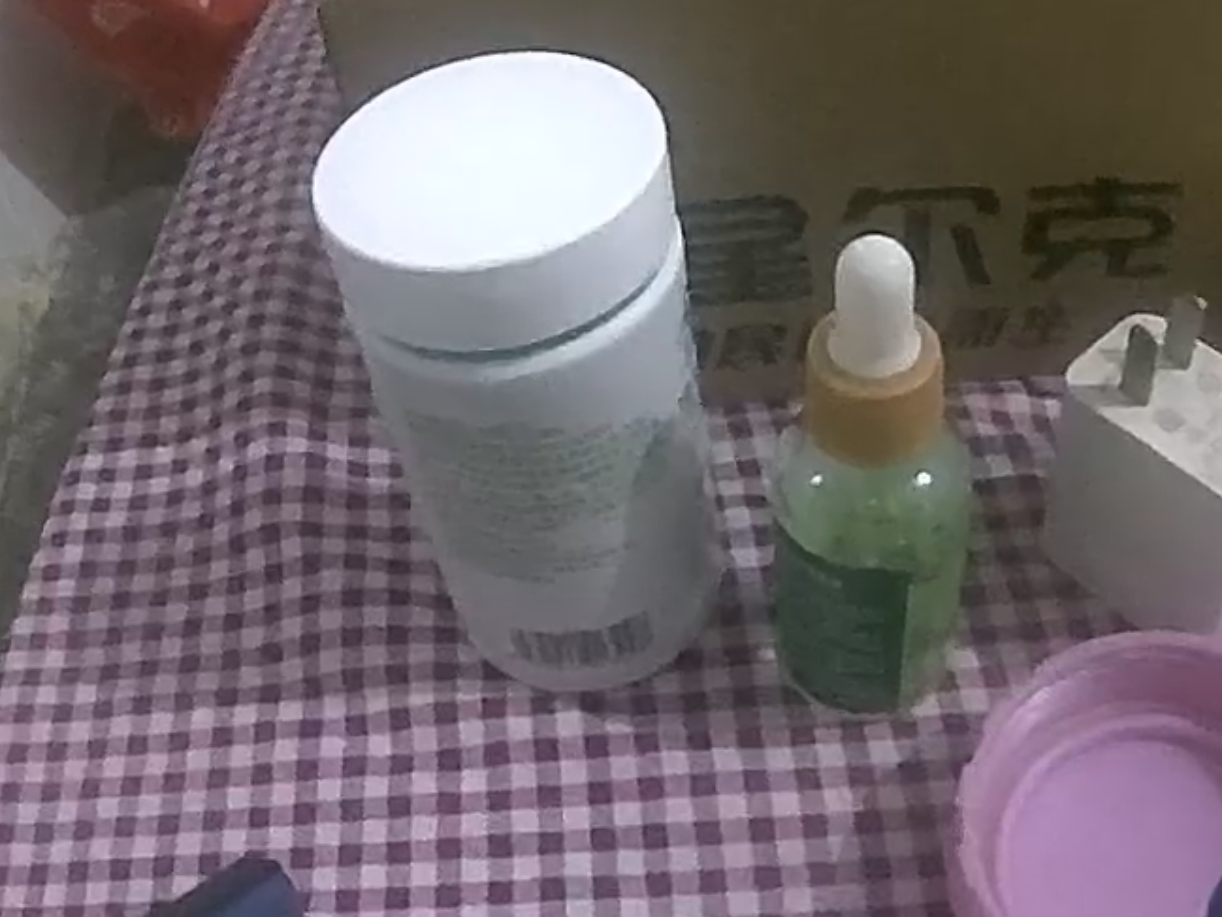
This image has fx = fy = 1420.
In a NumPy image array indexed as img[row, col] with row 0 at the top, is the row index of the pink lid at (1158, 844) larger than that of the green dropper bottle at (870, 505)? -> yes
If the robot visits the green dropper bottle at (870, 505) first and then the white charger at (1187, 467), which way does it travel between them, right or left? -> right
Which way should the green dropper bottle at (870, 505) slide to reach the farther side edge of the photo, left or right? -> left
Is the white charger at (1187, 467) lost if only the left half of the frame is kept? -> yes
